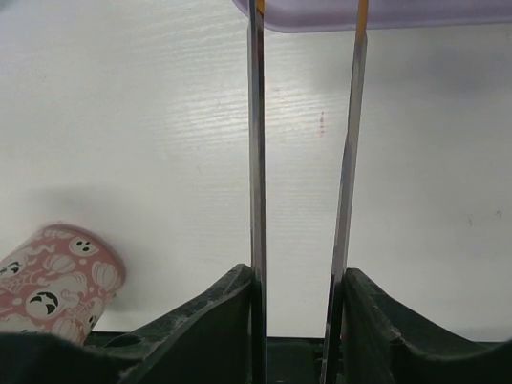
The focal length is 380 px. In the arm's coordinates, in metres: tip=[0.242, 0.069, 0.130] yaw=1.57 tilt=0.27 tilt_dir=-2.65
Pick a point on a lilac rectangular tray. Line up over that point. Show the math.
Lilac rectangular tray: pixel (285, 14)
Spot straight below the gripper: (322, 148)
Offset right in the image ≈ -0.022 m
Offset up in the image ≈ 0.077 m
Image right, in the arm's axes = (cos(yaw), sin(yaw)) = (cos(1.57), sin(1.57)) = (0.001, 1.000)
Image up, in the arm's axes = (-sin(yaw), cos(yaw)) = (-1.000, 0.001)
Move = offset right × image right + offset up × image up = -0.022 × (0.001, 1.000) + 0.077 × (-1.000, 0.001) = (-0.077, -0.022) m
Goal = tip + move = (0.242, 0.069) + (-0.077, -0.022) = (0.165, 0.047) m
Length of the move = √((-0.077)² + (-0.022)²) = 0.080 m
Already lined up (within 0.02 m)? 0.080 ≥ 0.02, so no
